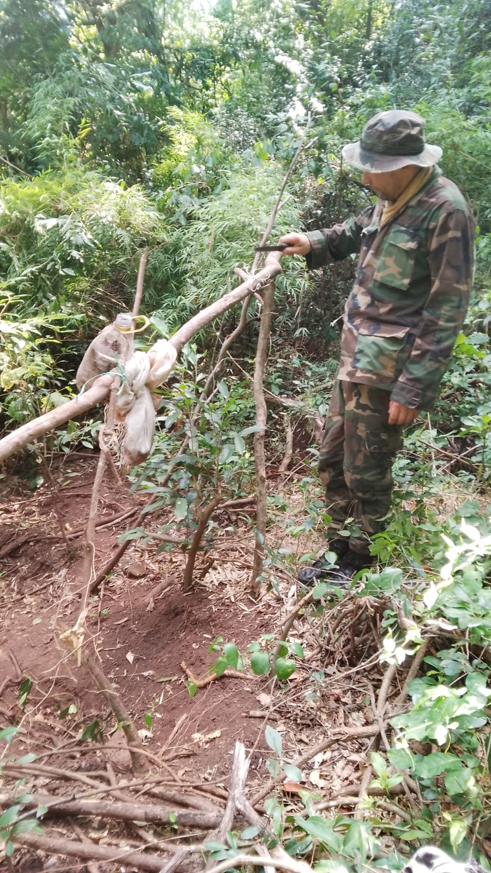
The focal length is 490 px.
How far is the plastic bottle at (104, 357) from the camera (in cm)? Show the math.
Edges: (133, 323), (76, 387)
True size ~ 20.0 cm
Size in the image = sqrt((133 - 76)**2 + (387 - 323)**2) = 86 px
Depth = focal length * true size / size in the image = 490 * 20.0 / 86 = 114.0 cm
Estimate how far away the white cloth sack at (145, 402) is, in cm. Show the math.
Edges: (163, 339), (127, 464)
True size ~ 32.1 cm
Size in the image = sqrt((163 - 127)**2 + (464 - 339)**2) = 130 px
Depth = focal length * true size / size in the image = 490 * 32.1 / 130 = 121.0 cm
